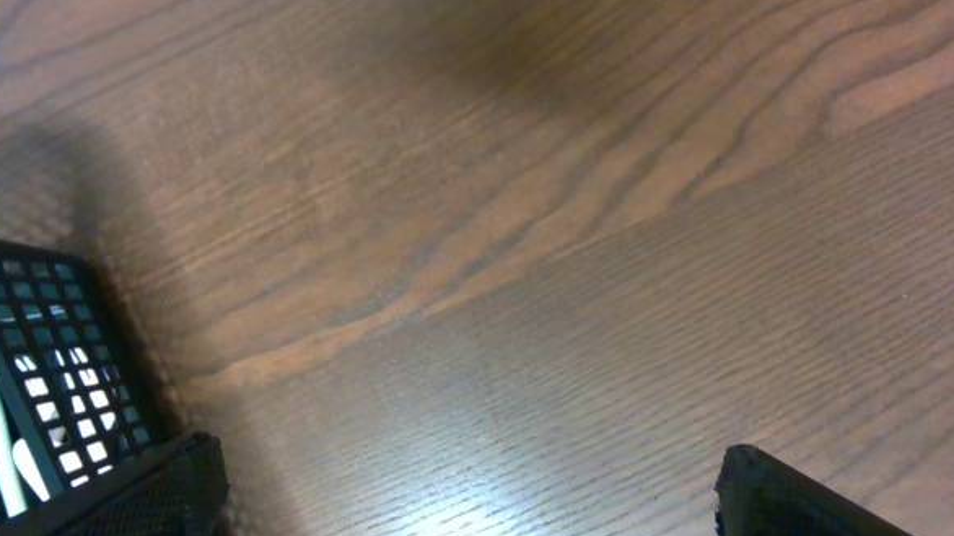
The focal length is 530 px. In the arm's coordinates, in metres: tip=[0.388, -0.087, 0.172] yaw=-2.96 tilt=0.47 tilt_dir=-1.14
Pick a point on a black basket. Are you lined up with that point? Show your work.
Black basket: pixel (33, 320)
Spot straight below the gripper: (511, 363)
Error right in the picture ≈ -0.218 m
Error up in the picture ≈ 0.021 m
Picture right, in the arm's axes = (cos(yaw), sin(yaw)) = (cos(-2.96), sin(-2.96)) = (-0.984, -0.181)
Picture up, in the arm's axes = (-sin(yaw), cos(yaw)) = (0.181, -0.984)
Move = error right * picture right + error up * picture up = -0.218 * (-0.984, -0.181) + 0.021 * (0.181, -0.984) = (0.218, 0.019) m
Target = tip + move = (0.388, -0.087) + (0.218, 0.019) = (0.606, -0.068) m
Length of the move = sqrt(0.218^2 + 0.019^2) = 0.219 m
Lined up (within 0.02 m)? 0.219 >= 0.02, so no
